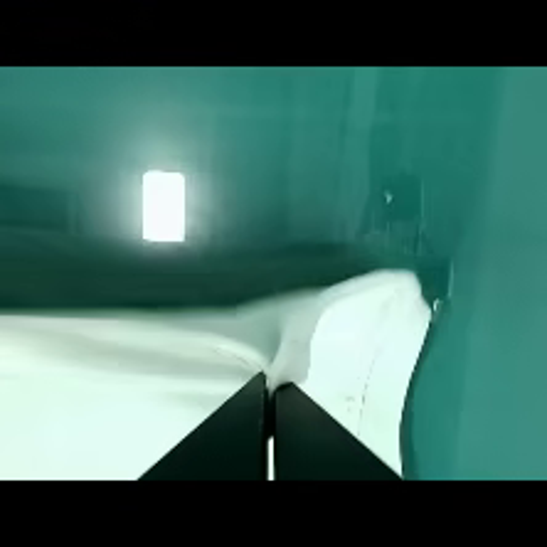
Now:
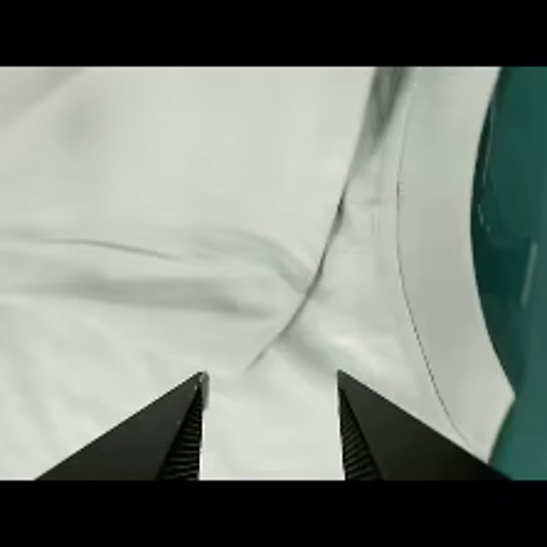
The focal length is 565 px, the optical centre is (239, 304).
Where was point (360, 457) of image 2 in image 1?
on the gripper
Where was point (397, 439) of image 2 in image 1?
on the gripper
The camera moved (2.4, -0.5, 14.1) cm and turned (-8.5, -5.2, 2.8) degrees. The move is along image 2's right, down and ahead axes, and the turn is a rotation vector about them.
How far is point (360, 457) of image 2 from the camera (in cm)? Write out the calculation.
Same point in image 1: it moves with the camera, so can't triangulate
Depth ≈ 15.3 cm
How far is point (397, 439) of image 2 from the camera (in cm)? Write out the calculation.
Same point in image 1: it moves with the camera, so can't triangulate
Depth ≈ 12.6 cm
